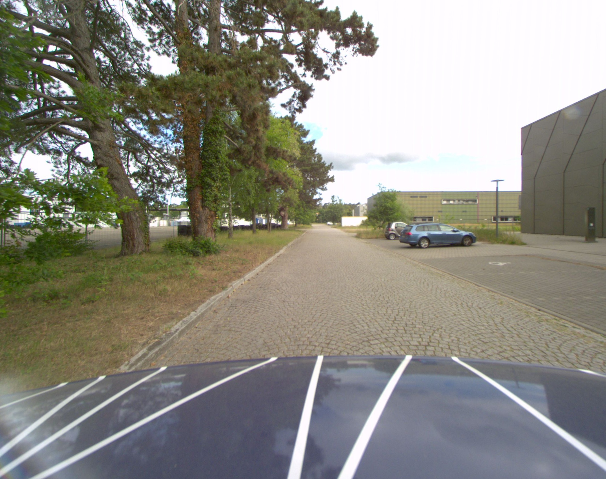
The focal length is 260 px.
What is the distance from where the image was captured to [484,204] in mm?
73853

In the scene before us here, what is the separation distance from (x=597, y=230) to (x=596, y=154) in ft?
16.9

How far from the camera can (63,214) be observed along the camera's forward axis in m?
2.85

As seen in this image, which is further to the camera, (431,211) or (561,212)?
(431,211)

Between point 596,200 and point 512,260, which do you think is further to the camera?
point 596,200

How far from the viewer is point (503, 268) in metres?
9.15

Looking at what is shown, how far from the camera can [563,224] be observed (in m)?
18.8

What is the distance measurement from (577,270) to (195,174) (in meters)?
13.6

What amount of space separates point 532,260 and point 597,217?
12.3 m

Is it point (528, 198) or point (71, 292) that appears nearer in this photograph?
point (71, 292)

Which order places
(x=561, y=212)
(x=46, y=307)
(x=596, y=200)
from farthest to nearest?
(x=561, y=212) > (x=596, y=200) > (x=46, y=307)

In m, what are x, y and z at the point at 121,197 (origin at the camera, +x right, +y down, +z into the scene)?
(-5.91, -1.41, 8.99)

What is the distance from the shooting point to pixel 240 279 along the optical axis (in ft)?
24.2

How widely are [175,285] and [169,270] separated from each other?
1.31 metres

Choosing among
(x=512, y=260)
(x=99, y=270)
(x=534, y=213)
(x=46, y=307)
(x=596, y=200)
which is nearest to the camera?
(x=46, y=307)

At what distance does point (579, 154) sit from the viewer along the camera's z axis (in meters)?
17.4

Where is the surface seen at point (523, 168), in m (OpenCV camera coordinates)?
(20.53, -6.59, 22.51)

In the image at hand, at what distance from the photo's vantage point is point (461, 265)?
33.1 feet

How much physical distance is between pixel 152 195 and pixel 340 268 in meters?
11.5

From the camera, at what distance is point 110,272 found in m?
7.22

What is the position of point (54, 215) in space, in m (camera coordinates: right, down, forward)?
(-2.51, -0.26, 2.85)

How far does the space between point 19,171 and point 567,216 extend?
32.9 meters

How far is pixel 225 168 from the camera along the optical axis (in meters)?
10.3
